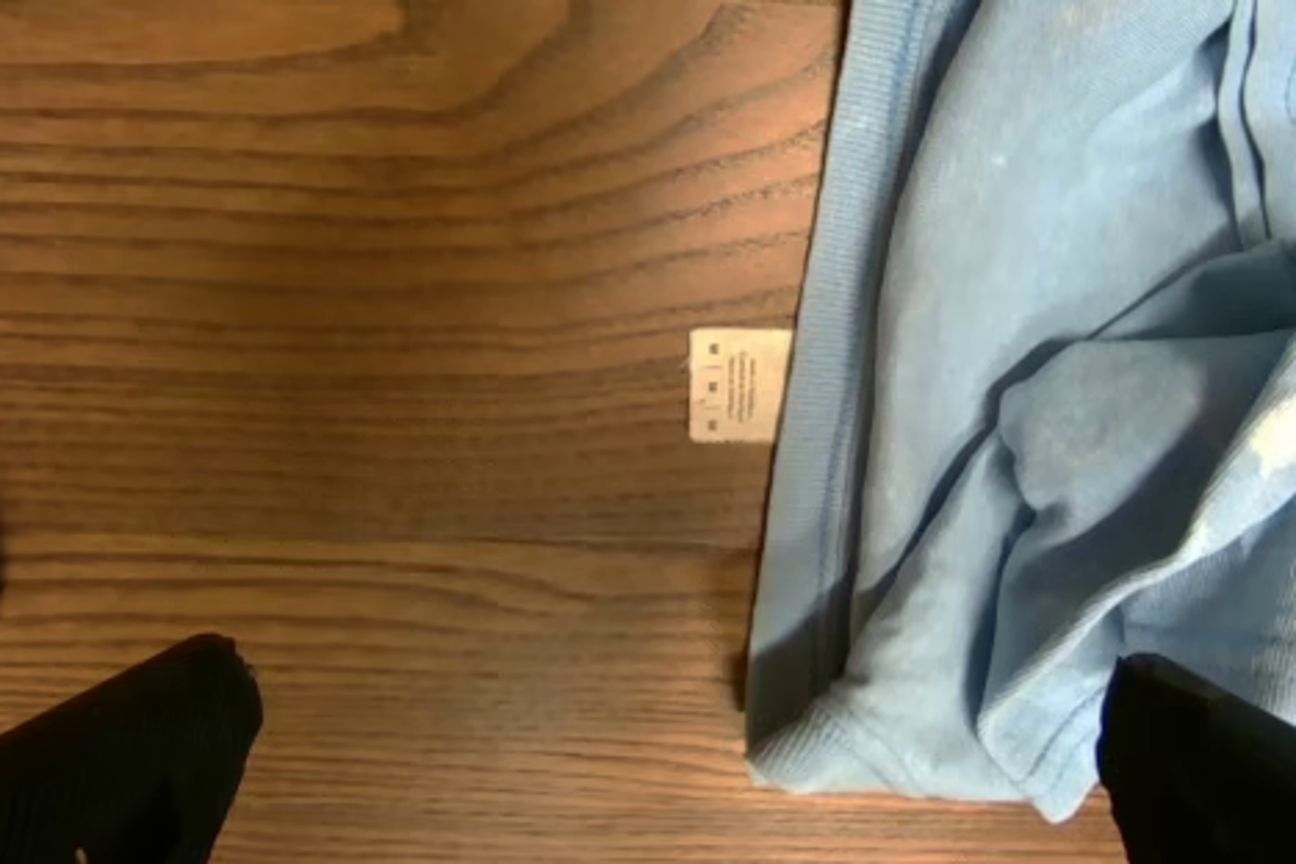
(1) For the small white tag at (735, 355), is its width over 0.3 in?
Solution: Yes
(2) i need the depth for the small white tag at (735, 355)
Solution: 8.0 in
